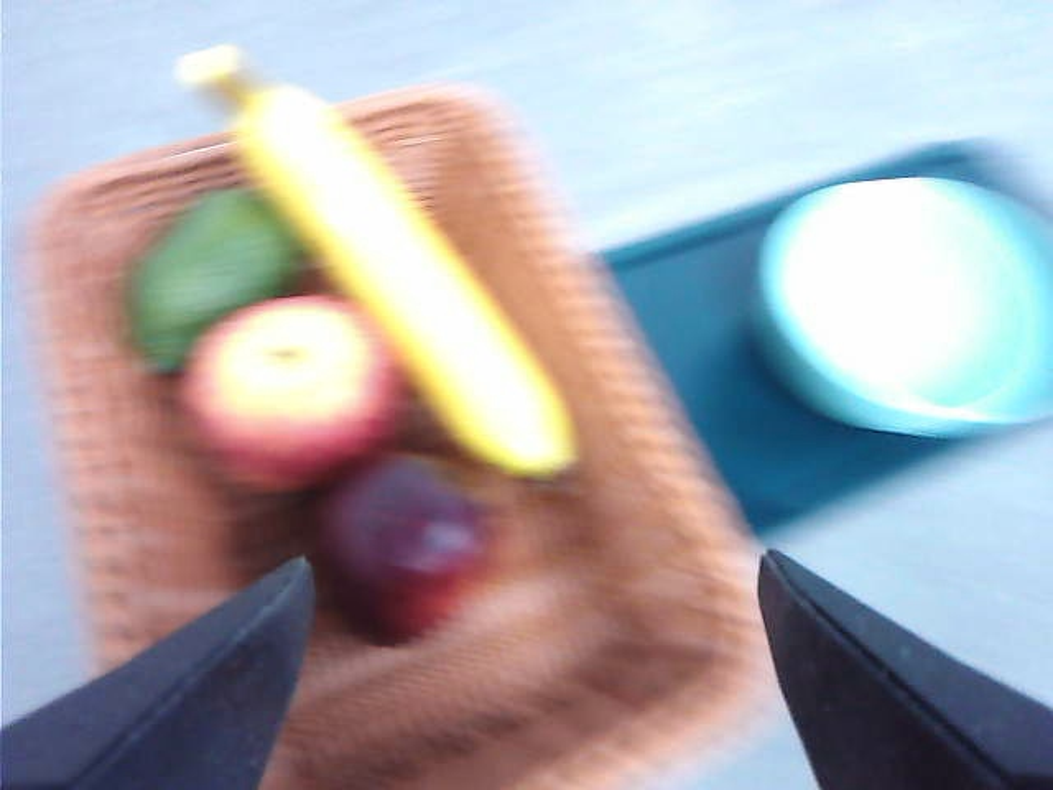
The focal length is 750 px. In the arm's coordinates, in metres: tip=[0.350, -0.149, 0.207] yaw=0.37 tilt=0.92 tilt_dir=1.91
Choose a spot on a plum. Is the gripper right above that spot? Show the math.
Plum: at (402, 542)
Spot straight below the gripper: (524, 729)
Gap right in the picture ~ -0.040 m
Gap up in the picture ~ 0.046 m
Picture right, in the arm's axes = (cos(yaw), sin(yaw)) = (cos(0.37), sin(0.37)) = (0.932, 0.362)
Picture up, in the arm's axes = (-sin(yaw), cos(yaw)) = (-0.362, 0.932)
Move = gap right * picture right + gap up * picture up = -0.040 * (0.932, 0.362) + 0.046 * (-0.362, 0.932) = (-0.054, 0.028) m
Goal = tip + move = (0.350, -0.149) + (-0.054, 0.028) = (0.296, -0.121) m
Distance to move = sqrt((-0.054)**2 + 0.028**2) = 0.061 m
Lined up (within 0.02 m)? 0.061 >= 0.02, so no
